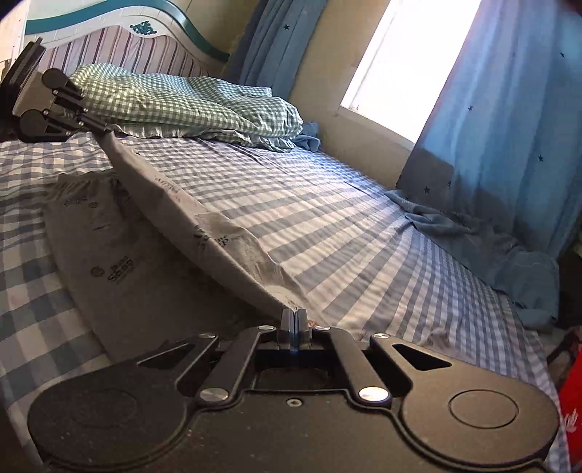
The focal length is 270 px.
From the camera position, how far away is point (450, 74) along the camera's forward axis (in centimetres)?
96.5

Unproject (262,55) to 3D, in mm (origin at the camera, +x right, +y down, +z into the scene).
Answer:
(-186, -1148, 1288)

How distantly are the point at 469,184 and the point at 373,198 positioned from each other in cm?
56.1

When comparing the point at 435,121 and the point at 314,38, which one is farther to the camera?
the point at 314,38

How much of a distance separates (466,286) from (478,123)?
88.2 cm

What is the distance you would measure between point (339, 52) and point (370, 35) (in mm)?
213

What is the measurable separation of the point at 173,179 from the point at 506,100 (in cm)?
146.2

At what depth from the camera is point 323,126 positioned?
1.420m

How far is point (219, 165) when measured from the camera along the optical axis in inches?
26.80

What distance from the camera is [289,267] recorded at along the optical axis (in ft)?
1.376

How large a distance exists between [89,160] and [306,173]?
685 mm

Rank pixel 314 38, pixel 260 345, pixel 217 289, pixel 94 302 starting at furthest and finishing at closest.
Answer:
pixel 314 38
pixel 217 289
pixel 94 302
pixel 260 345

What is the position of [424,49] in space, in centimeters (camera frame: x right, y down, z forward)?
(70.5, -109.7, 105.0)

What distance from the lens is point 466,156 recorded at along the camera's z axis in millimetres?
1078

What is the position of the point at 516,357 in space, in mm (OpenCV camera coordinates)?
(522, 251, 444)

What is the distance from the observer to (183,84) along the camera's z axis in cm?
98.0

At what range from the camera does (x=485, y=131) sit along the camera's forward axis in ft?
3.193

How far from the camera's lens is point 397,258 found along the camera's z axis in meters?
0.622

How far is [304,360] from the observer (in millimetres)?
94

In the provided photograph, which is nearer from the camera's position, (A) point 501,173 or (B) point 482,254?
(B) point 482,254

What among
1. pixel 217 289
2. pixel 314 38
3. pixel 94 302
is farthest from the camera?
pixel 314 38

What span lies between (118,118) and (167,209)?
0.609m

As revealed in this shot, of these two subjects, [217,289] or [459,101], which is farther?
[459,101]
